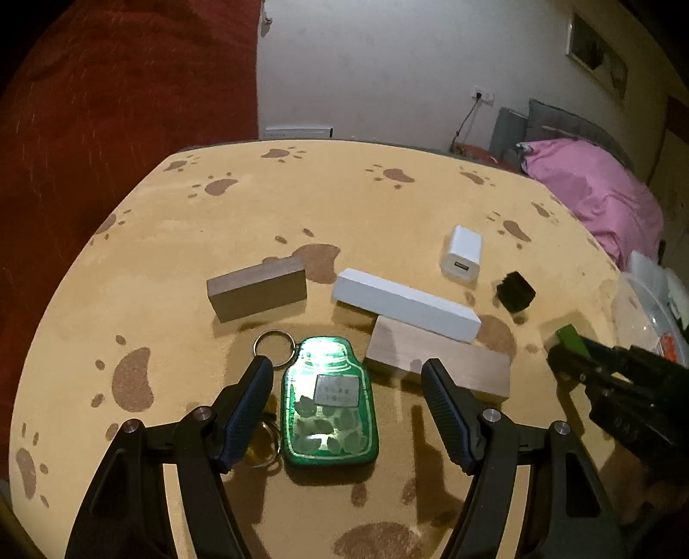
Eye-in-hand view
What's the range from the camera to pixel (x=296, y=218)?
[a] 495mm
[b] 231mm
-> [b]
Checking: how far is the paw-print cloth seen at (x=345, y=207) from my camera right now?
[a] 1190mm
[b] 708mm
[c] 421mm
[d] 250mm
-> [d]
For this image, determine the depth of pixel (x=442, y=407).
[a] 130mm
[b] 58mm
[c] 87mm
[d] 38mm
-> [c]
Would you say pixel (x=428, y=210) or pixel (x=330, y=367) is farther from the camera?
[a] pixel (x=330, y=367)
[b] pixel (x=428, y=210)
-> [b]
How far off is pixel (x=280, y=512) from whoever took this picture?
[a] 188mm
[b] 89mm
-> [b]
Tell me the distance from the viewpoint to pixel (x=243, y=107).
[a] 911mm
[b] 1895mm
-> [a]
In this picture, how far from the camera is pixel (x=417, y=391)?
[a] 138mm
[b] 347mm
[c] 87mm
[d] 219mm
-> [a]
